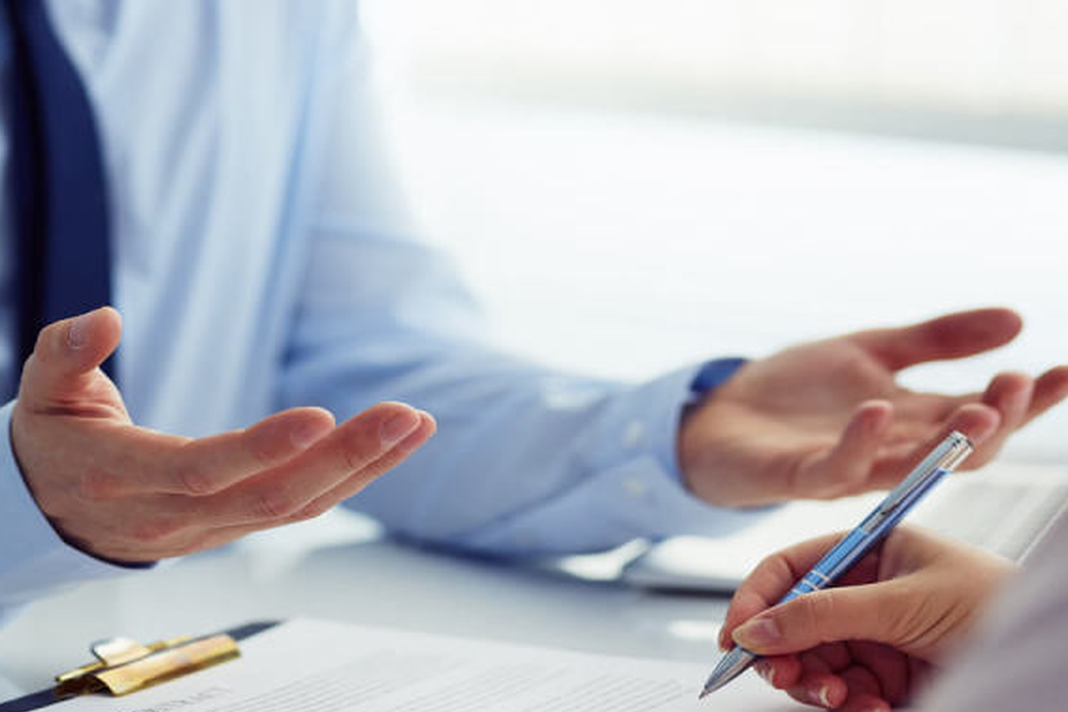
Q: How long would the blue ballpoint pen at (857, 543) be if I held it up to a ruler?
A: Approximately 128 mm.
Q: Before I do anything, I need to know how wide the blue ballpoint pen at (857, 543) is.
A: The blue ballpoint pen at (857, 543): about 9 mm.
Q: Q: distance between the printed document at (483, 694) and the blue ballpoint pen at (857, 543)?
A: roughly 139 mm
